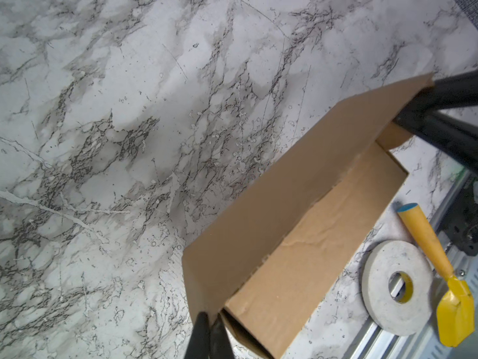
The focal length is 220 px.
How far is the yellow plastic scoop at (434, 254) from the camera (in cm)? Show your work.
Actual size: about 19.6 cm
Edge pixels: (418, 205), (463, 339)
Size in pixels = sqrt((463 - 418)^2 + (339 - 205)^2) = 141 px
Distance = focal length * actual size / size in pixels = 220 * 19.6 / 141 = 30.6 cm
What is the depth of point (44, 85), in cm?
25.8
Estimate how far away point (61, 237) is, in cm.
24.6
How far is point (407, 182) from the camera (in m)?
0.342
